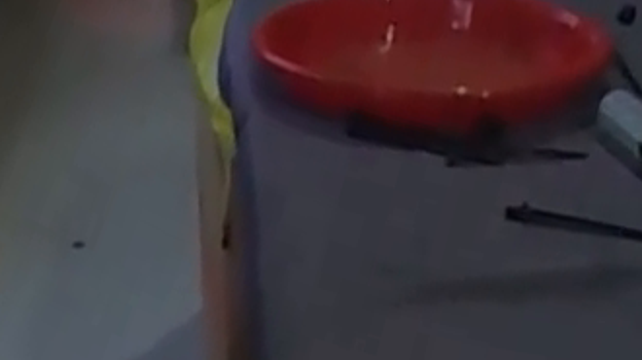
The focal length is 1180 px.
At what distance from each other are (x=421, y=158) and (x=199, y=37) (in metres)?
0.462

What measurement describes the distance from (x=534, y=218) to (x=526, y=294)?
0.349ft

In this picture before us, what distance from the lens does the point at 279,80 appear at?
0.811m

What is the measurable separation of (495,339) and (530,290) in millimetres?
39

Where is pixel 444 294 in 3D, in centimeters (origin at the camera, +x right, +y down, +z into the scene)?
(6.2, 5.7, 58.4)

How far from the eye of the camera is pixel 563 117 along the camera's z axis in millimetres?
816

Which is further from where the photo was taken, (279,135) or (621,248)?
(279,135)

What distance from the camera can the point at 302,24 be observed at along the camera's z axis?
3.310ft

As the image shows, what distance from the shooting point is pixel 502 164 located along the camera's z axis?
29.44 inches

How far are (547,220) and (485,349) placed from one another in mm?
146

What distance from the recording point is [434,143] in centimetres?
75.9

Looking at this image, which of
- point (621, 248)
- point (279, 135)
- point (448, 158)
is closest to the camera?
point (621, 248)

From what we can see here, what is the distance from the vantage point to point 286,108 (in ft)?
2.687

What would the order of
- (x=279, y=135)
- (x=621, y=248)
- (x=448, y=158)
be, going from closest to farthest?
(x=621, y=248) < (x=448, y=158) < (x=279, y=135)

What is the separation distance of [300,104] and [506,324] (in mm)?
306

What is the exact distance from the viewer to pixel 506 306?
0.556 metres

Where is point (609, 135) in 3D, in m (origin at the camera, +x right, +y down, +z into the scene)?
(0.188, -0.029, 0.760)

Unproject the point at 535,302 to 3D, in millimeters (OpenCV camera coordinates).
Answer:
(103, 59, 559)

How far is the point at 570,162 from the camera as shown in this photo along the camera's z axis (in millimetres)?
751

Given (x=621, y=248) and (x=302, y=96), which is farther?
(x=302, y=96)

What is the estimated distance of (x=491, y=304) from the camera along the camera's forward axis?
56.4 cm

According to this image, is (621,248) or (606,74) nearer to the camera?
(621,248)

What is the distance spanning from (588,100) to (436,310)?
0.973 ft
